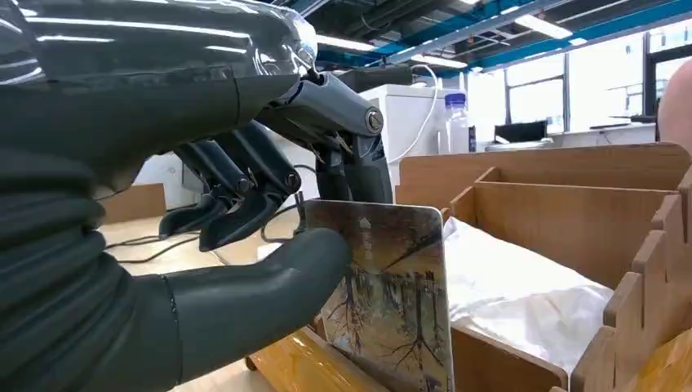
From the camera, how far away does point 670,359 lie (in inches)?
5.01

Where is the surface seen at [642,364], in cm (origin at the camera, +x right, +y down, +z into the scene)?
(10.3, 5.9, 12.2)

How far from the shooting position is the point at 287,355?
0.596 feet

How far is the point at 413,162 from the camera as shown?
0.967 feet

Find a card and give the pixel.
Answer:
(396,303)

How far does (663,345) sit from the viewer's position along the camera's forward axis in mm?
131

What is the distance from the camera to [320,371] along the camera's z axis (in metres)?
0.153

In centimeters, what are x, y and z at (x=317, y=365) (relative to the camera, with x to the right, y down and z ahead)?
(-1.5, 7.4, 15.4)

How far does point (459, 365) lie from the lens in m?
0.122

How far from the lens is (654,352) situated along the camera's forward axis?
0.128 metres

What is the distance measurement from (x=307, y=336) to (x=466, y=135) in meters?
0.480

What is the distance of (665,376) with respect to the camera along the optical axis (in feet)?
0.417
